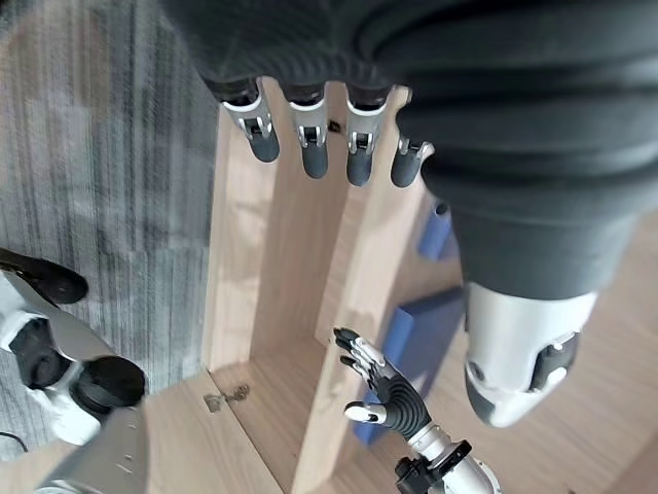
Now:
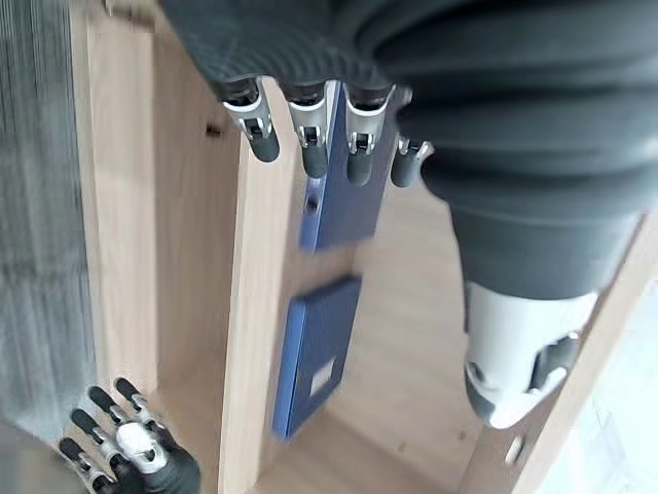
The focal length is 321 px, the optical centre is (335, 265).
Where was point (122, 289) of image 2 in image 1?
[234, 268]
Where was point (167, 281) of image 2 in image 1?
[270, 266]
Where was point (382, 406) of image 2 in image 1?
[473, 432]
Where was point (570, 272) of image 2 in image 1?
on the gripper
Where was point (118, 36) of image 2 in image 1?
hidden
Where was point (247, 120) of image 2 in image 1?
on the gripper
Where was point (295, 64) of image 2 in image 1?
on the gripper
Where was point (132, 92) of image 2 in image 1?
hidden
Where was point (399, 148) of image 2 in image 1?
on the gripper
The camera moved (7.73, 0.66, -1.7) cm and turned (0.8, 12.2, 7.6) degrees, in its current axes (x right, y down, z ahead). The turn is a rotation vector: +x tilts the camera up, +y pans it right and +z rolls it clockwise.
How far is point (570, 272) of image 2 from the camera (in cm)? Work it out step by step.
Same point in image 1: it moves with the camera, so can't triangulate
Depth by eye ~ 6.2 cm
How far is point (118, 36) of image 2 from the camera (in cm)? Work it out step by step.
Same point in image 1: hidden, so can't triangulate
Depth by eye ~ 57.3 cm
